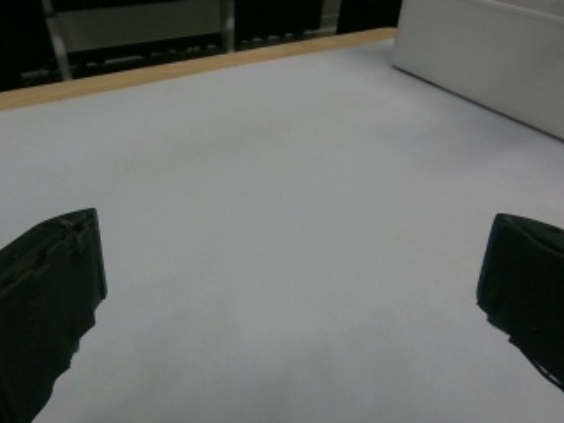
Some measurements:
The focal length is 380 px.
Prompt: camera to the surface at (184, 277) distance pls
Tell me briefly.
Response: Close to 20.8 cm.

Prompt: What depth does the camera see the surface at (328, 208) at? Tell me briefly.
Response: 26.5 cm, roughly.

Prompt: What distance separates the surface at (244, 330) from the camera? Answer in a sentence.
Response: It's roughly 18.7 cm from the lens.

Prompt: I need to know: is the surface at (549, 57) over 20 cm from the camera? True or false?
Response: True.

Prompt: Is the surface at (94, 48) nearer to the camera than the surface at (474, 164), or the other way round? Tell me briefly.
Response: The surface at (474, 164), I think.

